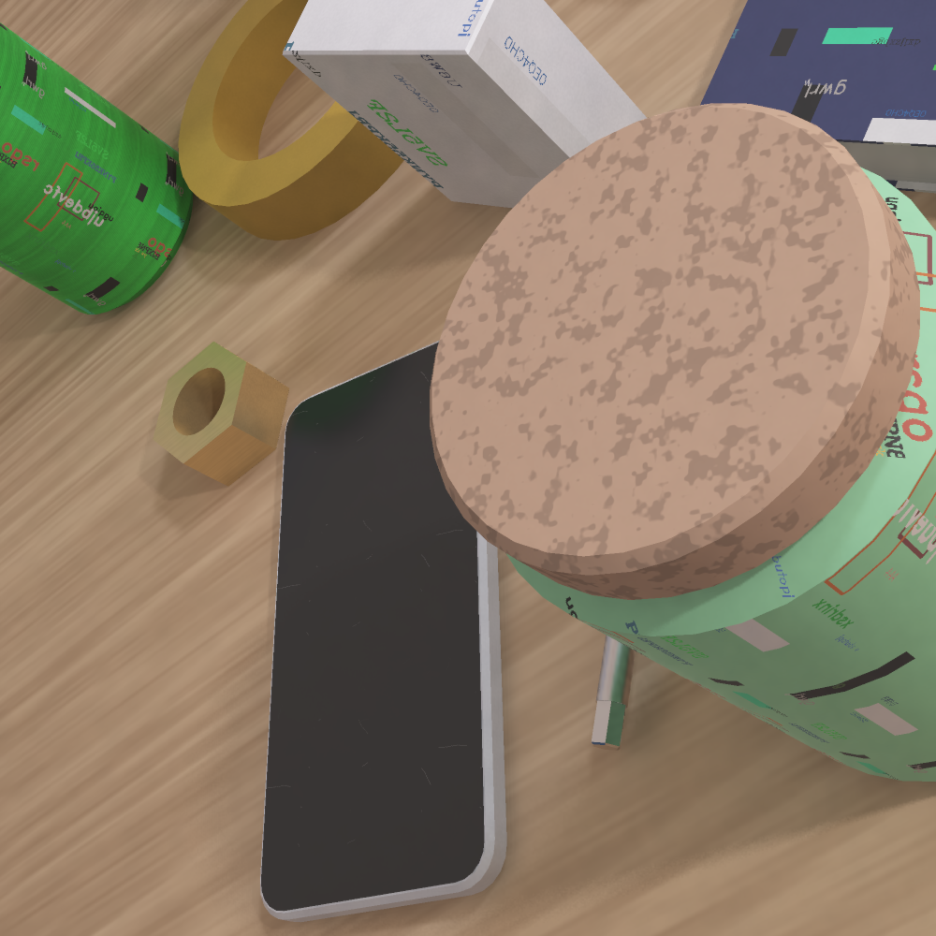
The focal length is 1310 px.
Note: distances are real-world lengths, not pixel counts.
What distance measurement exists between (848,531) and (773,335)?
0.028 metres

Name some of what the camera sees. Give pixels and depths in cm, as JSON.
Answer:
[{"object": "box", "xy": [463, 87], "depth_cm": 33.3}, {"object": "jar", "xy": [716, 419], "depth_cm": 17.1}]

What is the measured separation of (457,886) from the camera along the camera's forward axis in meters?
0.313

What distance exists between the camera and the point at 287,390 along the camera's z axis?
435mm

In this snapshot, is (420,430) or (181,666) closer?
(420,430)

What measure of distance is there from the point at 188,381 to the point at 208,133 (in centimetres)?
10.5

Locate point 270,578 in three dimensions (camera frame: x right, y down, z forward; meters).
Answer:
(-0.061, 0.034, 0.406)

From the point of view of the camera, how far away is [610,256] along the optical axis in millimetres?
193

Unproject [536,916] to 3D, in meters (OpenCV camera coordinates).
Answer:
(0.016, 0.104, 0.305)

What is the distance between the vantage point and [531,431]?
7.47 inches

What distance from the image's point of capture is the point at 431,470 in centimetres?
37.0

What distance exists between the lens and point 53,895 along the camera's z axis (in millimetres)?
411

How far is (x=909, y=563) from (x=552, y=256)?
69 millimetres

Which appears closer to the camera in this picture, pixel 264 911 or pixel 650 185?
pixel 650 185

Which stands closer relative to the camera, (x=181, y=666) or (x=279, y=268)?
(x=181, y=666)

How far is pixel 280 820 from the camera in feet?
1.161

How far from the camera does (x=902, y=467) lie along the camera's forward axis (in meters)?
0.173
